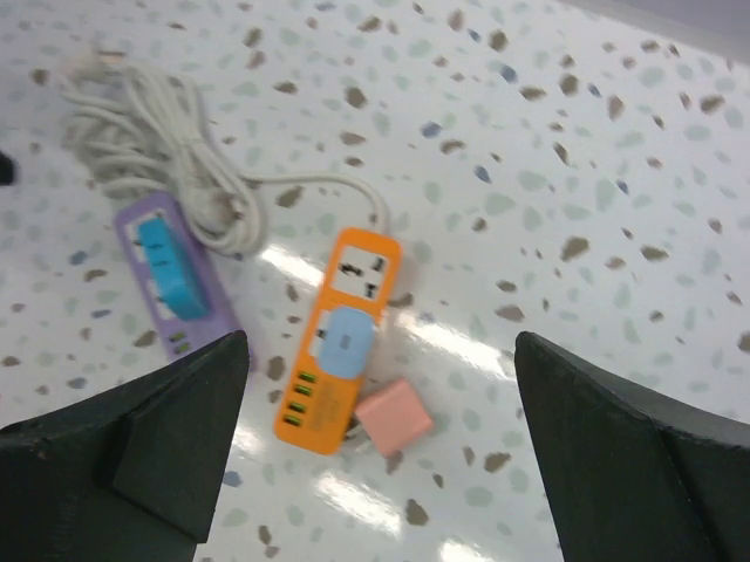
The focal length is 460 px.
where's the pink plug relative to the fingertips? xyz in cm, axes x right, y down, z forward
(0.7, 6.9, 16.8)
